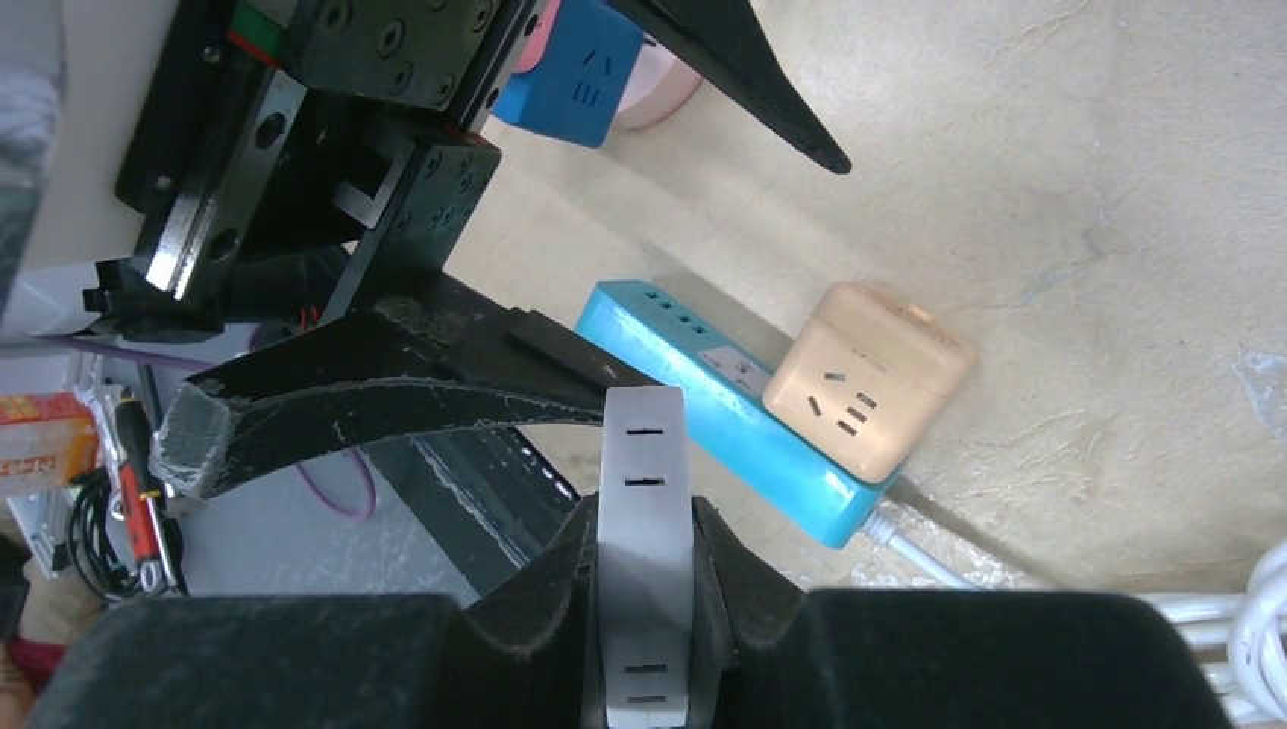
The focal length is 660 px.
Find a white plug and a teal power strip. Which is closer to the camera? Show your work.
White plug: pixel (873, 368), depth ≈ 23.6 cm
Teal power strip: pixel (636, 322), depth ≈ 29.6 cm
Depths: 23.6 < 29.6
Closer: white plug
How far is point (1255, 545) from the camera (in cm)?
23.0
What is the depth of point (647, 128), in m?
0.34
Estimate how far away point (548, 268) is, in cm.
38.2
